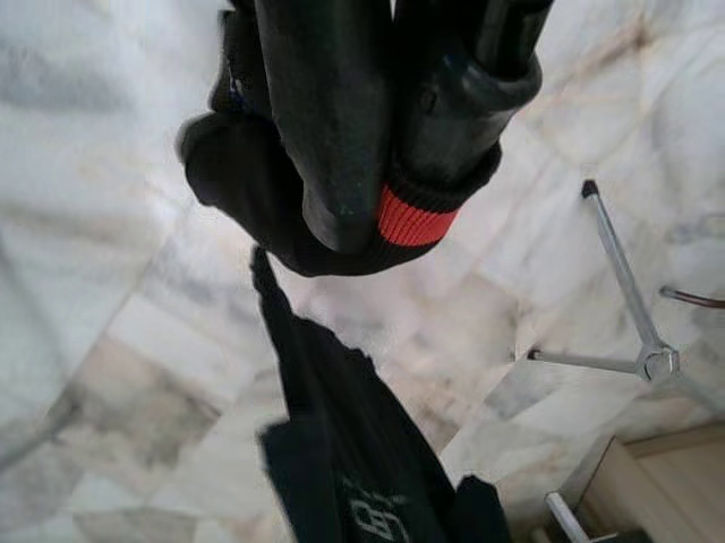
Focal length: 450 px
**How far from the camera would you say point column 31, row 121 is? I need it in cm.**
65 cm

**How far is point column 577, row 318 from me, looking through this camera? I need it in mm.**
1140 mm

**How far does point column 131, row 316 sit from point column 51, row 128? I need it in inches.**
13 in

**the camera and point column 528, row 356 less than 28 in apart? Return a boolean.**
False

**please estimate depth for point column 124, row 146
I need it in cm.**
69 cm

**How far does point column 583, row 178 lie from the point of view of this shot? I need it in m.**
0.93 m

